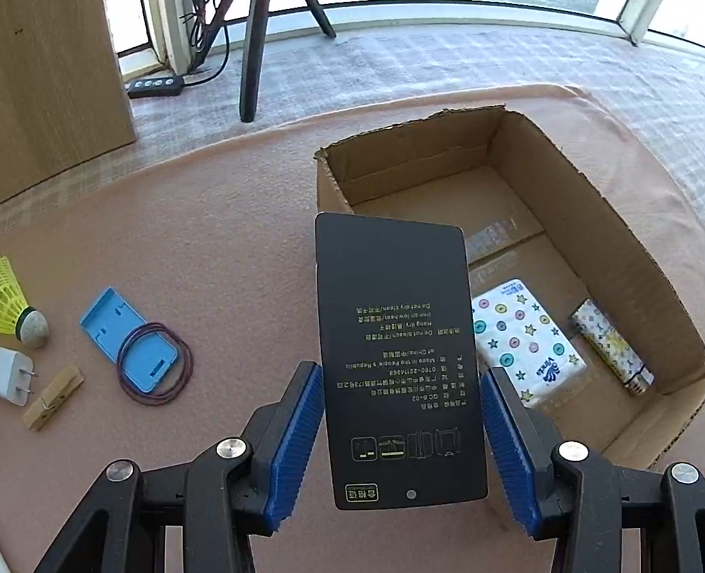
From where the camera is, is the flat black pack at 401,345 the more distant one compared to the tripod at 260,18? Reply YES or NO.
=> NO.
